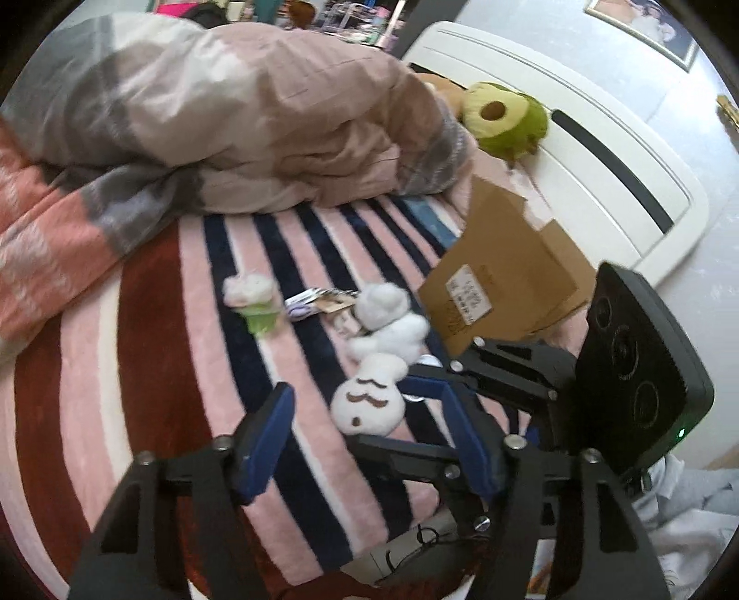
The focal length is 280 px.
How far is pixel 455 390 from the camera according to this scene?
109mm

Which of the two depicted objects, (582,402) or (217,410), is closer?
(582,402)

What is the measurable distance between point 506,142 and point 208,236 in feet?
2.544

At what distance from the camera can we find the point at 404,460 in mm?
113

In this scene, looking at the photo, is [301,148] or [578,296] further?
[301,148]

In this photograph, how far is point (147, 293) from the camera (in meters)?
0.215

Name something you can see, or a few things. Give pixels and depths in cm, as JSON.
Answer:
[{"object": "striped blanket", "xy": [194, 369], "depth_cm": 20.2}, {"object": "green-and-white cupcake toy", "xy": [257, 303], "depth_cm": 24.6}, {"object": "white plush toy", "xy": [393, 318], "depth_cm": 26.9}, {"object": "green avocado plush", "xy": [505, 117], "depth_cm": 58.9}, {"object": "open cardboard box", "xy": [503, 281], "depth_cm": 25.9}, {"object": "bunched quilt", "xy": [230, 124], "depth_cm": 22.0}]

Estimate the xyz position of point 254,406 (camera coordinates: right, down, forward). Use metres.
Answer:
(-0.093, 0.077, 0.210)

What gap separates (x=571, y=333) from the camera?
390mm

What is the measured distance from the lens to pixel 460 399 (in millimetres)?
102

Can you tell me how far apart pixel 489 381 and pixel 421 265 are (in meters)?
0.288

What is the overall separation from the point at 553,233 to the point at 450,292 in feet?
0.666

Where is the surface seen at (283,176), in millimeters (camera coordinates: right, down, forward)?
(-121, -193, 356)

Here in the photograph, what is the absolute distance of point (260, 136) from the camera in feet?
0.830

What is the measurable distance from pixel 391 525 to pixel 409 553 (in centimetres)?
59.6

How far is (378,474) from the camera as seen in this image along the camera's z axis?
21.8 cm

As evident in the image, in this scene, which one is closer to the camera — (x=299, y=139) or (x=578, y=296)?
(x=578, y=296)

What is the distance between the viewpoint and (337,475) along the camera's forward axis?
0.204m
